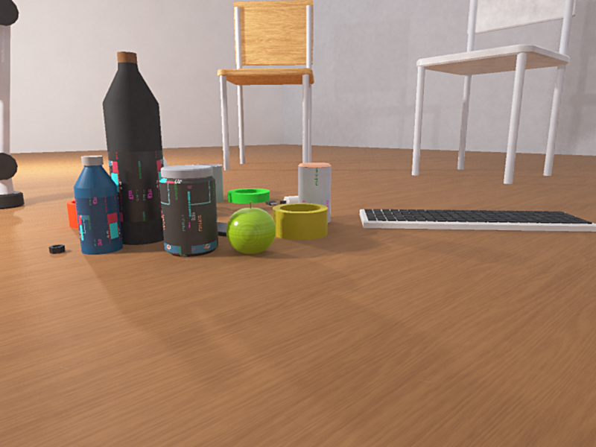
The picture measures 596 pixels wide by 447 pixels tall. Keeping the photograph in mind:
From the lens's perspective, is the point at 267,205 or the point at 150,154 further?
the point at 267,205

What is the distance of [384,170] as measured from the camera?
1.919 metres

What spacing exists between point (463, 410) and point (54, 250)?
620mm

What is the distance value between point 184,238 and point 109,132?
21.9 centimetres

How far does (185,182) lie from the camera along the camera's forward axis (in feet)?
1.972

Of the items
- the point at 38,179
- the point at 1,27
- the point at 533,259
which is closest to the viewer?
the point at 533,259

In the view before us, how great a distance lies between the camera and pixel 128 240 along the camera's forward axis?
69.6 centimetres

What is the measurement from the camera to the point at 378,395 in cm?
30.1

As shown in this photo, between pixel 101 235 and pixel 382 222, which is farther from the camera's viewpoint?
pixel 382 222

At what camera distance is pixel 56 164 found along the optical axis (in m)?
2.379

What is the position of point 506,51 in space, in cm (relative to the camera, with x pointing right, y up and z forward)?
(70.0, 58.0, 138.8)

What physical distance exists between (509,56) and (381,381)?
57.63 inches

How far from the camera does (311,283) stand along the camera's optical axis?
1.705ft

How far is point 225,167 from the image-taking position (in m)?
1.980

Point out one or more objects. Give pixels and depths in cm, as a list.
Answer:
- keyboard [474,220]: 79.1 cm
- can [315,184]: 80.5 cm

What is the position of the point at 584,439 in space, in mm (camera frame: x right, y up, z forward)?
(178, -135, 257)

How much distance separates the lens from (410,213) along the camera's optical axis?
0.875 m

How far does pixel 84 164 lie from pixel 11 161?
552mm
